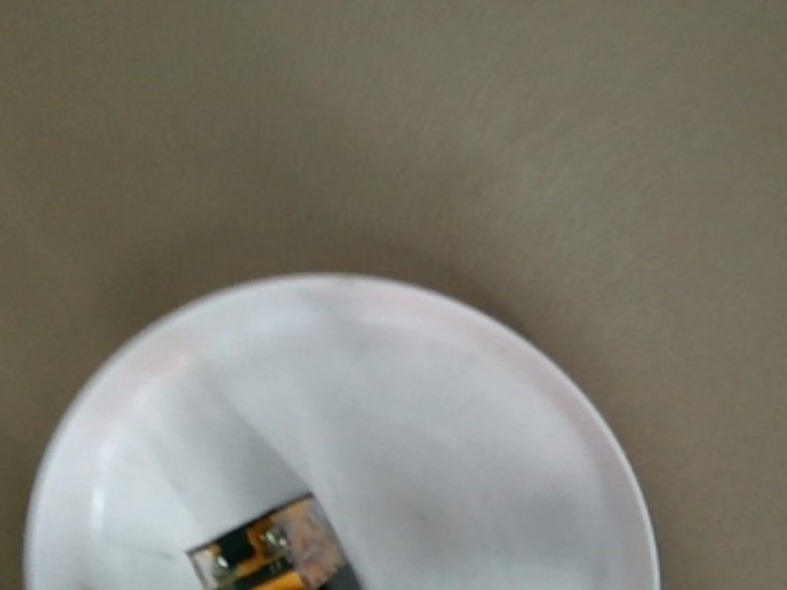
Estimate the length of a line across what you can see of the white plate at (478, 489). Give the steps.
Real size ≈ 18.5 cm
Edge pixels: (26, 568), (656, 568)
Size in pixels = 656 − 26 = 630 px
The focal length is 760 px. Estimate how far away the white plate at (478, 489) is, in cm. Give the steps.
Distance = focal length × real size / size in pixels = 760 × 18.5 / 630 = 22.3 cm
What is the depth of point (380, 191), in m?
0.220
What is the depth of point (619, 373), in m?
0.223
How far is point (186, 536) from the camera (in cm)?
23.6
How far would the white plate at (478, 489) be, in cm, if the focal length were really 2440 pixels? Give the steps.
Distance = focal length × real size / size in pixels = 2440 × 18.5 / 630 = 71.7 cm
